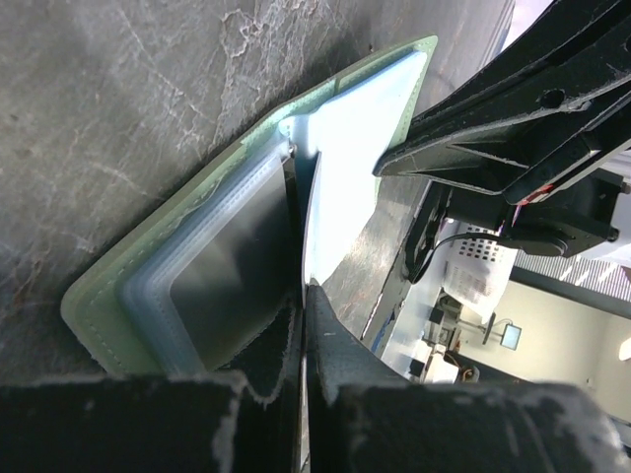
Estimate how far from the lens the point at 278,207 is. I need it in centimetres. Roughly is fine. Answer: Roughly 13 cm.
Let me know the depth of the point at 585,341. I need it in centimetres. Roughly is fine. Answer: 465 cm from the camera.
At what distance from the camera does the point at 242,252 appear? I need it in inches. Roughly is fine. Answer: About 5 in from the camera.
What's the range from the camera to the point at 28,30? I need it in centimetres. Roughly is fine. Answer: That's 6 cm.
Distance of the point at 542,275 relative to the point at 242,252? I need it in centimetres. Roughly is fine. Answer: The distance is about 525 cm.
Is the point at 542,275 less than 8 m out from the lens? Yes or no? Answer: Yes
